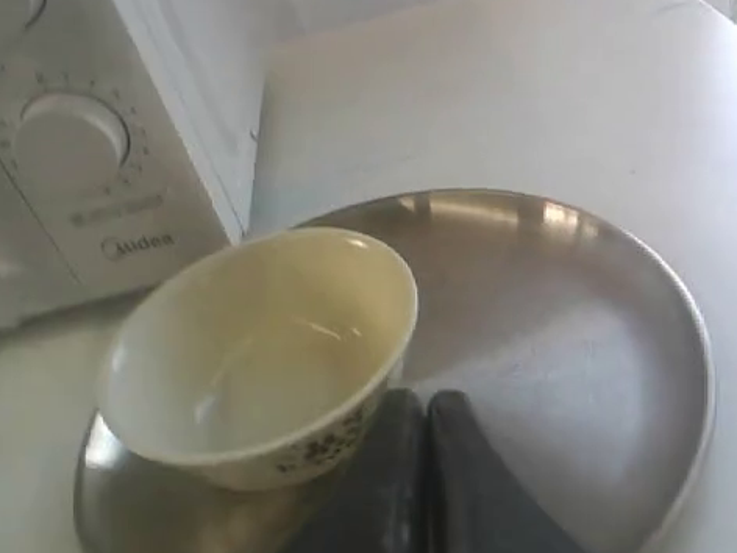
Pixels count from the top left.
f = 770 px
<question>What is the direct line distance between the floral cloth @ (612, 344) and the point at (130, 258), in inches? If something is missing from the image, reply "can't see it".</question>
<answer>can't see it</answer>
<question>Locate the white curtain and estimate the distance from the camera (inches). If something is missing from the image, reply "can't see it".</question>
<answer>can't see it</answer>
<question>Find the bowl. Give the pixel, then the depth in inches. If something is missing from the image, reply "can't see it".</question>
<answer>(259, 352), 15.1 in</answer>
